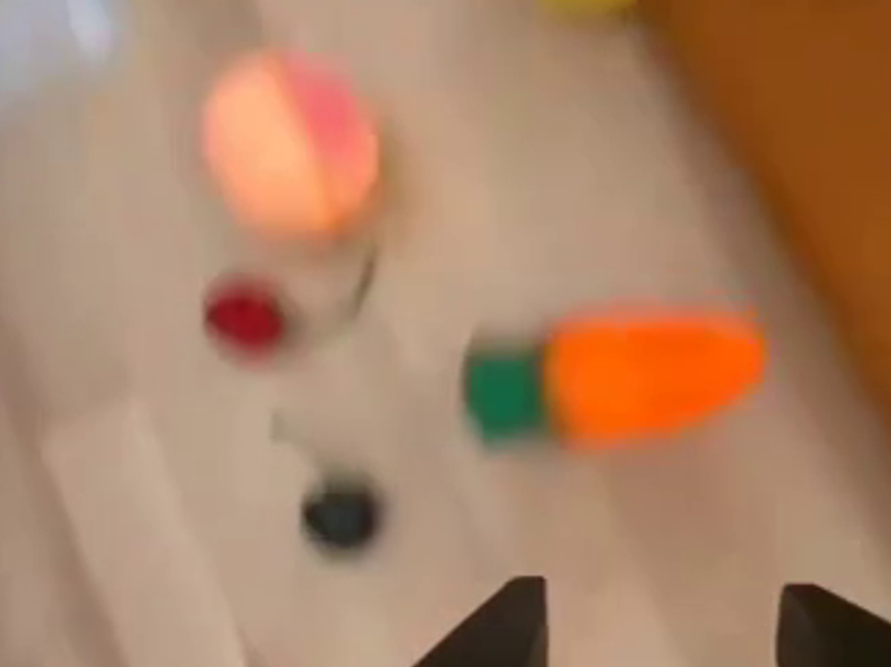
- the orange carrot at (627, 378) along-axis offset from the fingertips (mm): 168
